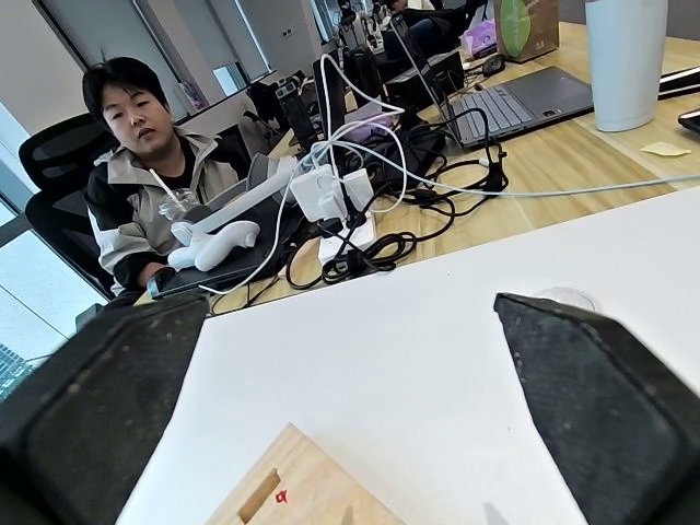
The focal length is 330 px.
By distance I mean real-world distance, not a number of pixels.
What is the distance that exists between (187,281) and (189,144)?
62.2 centimetres

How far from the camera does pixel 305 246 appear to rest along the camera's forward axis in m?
0.590

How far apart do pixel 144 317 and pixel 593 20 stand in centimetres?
60.6

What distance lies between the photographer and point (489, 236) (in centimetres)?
41.3

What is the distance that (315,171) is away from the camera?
1.788 ft

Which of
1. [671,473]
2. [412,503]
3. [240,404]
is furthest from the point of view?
[240,404]

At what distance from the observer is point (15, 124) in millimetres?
1209

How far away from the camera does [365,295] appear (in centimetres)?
41.1

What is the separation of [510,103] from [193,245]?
0.709 m

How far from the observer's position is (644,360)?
55 mm

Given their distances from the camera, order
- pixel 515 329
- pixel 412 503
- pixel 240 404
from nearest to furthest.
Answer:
pixel 515 329, pixel 412 503, pixel 240 404

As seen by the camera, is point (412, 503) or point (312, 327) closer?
point (412, 503)

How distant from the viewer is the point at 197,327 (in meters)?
0.087

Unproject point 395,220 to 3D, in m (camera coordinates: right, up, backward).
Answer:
(0.074, 0.100, -0.535)

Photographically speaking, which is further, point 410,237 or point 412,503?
point 410,237

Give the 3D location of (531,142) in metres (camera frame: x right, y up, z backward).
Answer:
(0.303, 0.233, -0.555)

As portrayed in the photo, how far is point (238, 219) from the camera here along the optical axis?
667mm

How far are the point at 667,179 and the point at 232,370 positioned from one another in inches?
21.26

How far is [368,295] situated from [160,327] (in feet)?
1.122

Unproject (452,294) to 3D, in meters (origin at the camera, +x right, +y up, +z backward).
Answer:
(0.110, -0.013, -0.354)

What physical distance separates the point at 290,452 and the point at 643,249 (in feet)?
1.168

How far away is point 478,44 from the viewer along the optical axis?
1.191m

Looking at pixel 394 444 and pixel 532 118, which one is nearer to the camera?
pixel 394 444
